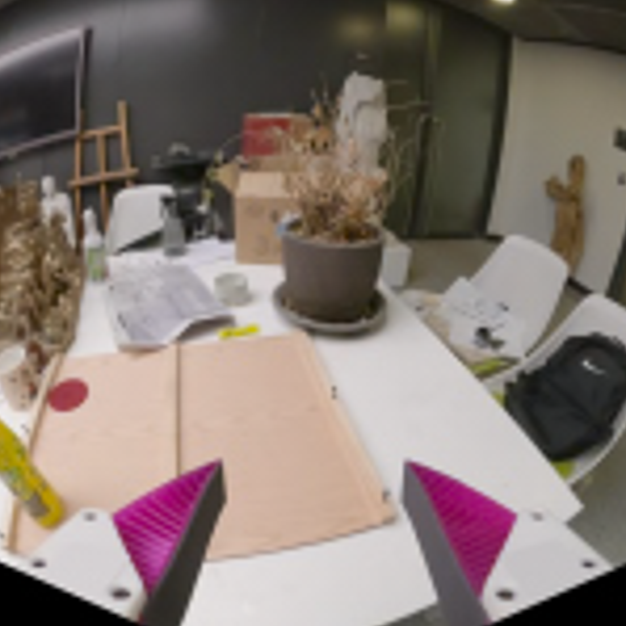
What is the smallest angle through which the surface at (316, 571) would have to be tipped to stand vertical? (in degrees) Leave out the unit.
90
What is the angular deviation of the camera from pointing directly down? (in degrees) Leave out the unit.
59
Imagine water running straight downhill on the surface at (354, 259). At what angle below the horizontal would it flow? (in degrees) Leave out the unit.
90
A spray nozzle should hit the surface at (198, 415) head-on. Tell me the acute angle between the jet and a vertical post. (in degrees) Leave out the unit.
0
